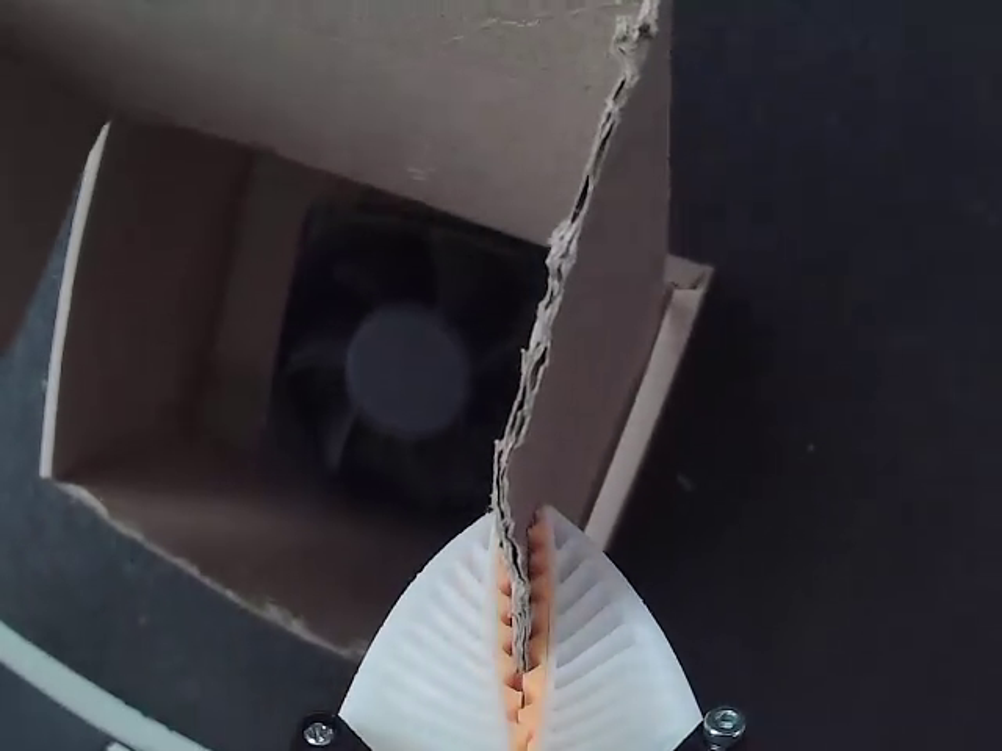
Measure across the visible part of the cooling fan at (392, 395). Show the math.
Real size ≈ 9.8 cm
Opposite edges: (369, 497), (433, 221)
Apparent size = √((433 − 369)² + (497 − 221)²) = 283 px
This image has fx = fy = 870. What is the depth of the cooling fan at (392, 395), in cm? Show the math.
Depth = focal length × real size / apparent size = 870 × 9.8 / 283 = 30.1 cm
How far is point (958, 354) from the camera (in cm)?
25.1
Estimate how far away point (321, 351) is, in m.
0.285
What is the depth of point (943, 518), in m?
0.260
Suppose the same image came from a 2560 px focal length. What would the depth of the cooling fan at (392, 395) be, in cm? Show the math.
Depth = focal length × real size / apparent size = 2560 × 9.8 / 283 = 88.7 cm
